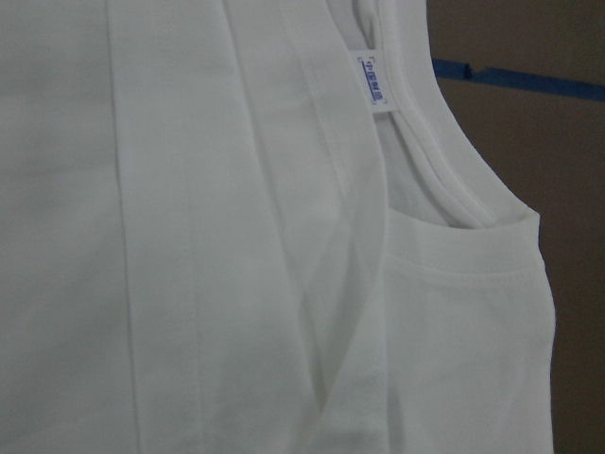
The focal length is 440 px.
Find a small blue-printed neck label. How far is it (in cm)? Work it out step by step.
Pixel: (369, 61)
Edges: (364, 50), (383, 112)
Size in pixels = sqrt((383 - 364)^2 + (112 - 50)^2) = 65 px
True size: about 3.1 cm
Distance = focal length * true size / size in pixels = 440 * 3.1 / 65 = 21.0 cm
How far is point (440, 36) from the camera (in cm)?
22.4
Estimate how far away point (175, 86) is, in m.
0.18
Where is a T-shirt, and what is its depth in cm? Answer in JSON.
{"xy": [266, 253], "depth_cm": 17.0}
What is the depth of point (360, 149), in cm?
19.1
